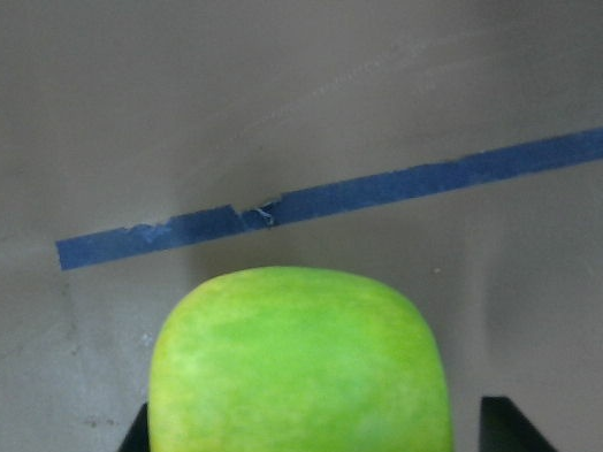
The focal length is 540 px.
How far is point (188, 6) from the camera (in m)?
0.165
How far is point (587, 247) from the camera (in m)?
0.173
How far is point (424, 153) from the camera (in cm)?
17.0
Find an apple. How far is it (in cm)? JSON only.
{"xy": [299, 387], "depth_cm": 12.5}
